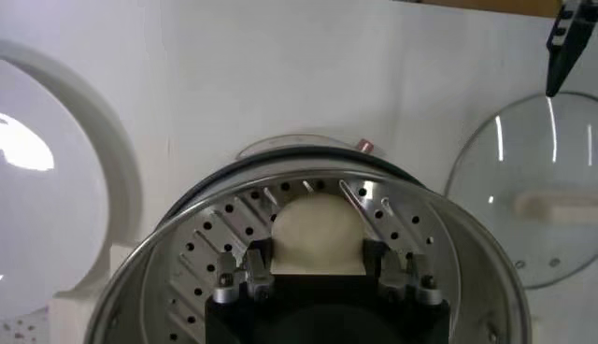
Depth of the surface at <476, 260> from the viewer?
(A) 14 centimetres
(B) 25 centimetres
(B) 25 centimetres
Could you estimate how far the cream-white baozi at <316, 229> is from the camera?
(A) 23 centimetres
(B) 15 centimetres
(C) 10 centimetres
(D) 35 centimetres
(A) 23 centimetres
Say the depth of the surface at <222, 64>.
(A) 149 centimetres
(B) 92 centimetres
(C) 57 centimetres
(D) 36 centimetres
(D) 36 centimetres
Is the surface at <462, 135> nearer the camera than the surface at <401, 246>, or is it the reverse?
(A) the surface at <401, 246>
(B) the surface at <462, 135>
(A) the surface at <401, 246>
